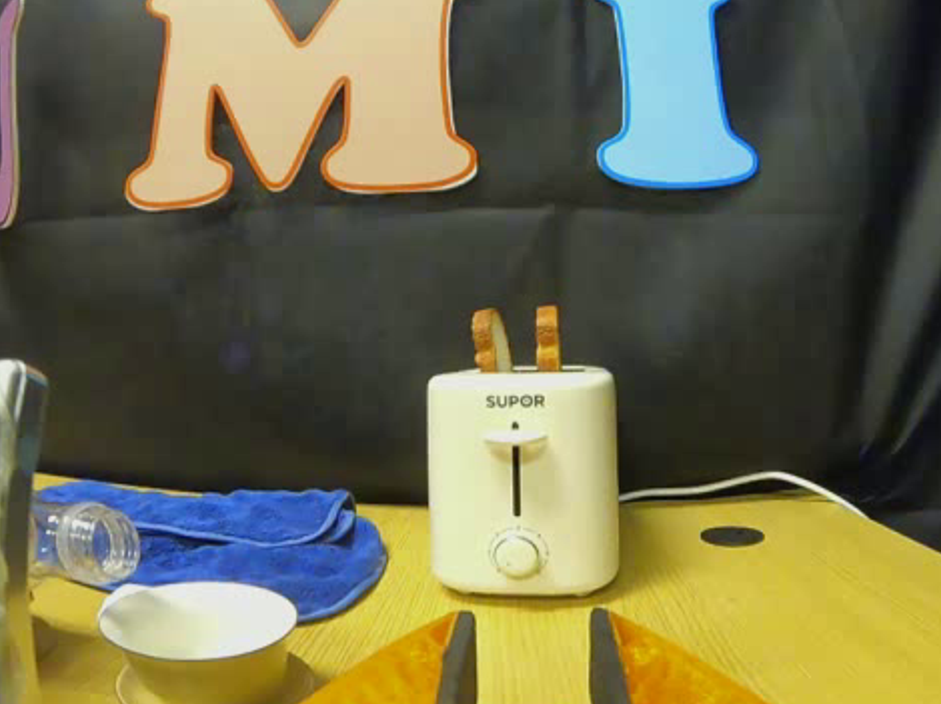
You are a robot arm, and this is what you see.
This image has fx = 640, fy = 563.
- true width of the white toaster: 0.126 m
